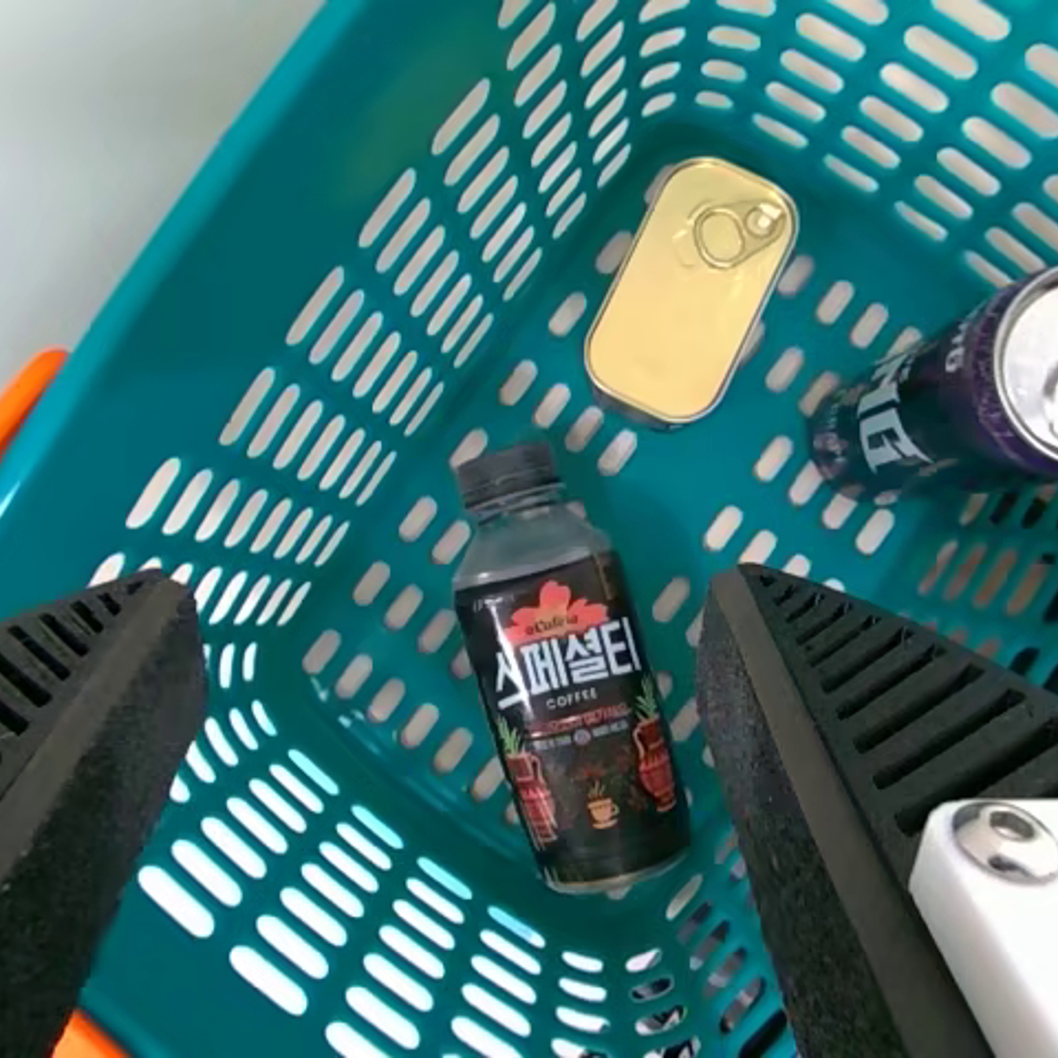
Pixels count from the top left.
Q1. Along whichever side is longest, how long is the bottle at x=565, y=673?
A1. 16.1 cm

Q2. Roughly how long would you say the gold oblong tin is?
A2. 10.3 cm

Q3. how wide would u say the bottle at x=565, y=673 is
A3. 6.1 cm

